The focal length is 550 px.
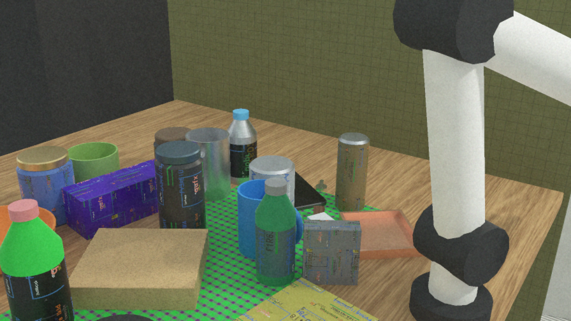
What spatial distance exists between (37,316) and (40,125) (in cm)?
137.3

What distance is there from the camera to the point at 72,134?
4.306ft

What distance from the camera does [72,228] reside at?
90.2cm

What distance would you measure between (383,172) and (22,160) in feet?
2.190

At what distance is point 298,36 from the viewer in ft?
4.212

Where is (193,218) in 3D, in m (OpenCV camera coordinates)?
(-0.142, 0.089, 0.854)

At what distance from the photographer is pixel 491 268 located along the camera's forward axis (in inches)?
25.92

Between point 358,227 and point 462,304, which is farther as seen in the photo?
point 358,227

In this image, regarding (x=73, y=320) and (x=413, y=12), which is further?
(x=73, y=320)

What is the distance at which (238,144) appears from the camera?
40.69 inches

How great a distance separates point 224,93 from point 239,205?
710mm

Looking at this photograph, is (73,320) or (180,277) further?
(180,277)

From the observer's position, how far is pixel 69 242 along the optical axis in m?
0.865

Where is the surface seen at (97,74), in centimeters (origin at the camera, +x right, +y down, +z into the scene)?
(-64.5, -29.7, 190.1)

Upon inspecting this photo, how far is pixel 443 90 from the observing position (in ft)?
1.812

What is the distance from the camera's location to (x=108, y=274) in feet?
2.390

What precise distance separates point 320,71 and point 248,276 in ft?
2.065

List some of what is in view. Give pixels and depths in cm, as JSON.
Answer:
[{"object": "mug", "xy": [213, 160], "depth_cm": 97.2}, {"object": "bottle", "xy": [34, 267], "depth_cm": 60.3}, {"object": "box", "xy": [331, 251], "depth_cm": 75.1}, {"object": "jar", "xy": [180, 185], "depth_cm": 82.4}]
